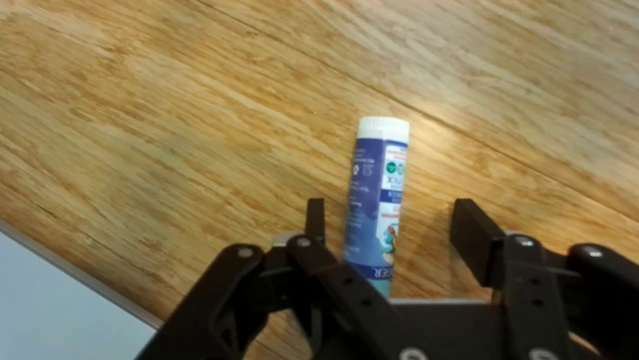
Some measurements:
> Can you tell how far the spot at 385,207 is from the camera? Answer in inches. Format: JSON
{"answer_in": 6.4}
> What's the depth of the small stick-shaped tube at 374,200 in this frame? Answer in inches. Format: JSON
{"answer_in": 6.4}
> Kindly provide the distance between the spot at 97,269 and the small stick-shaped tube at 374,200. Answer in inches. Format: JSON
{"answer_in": 6.2}
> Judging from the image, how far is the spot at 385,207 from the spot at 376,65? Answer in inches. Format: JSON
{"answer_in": 2.8}
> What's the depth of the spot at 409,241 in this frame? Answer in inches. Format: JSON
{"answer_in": 6.9}
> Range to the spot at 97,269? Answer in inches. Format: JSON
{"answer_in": 8.0}
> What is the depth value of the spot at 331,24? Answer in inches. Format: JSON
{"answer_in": 7.2}
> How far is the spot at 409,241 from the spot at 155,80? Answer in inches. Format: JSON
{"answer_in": 6.2}
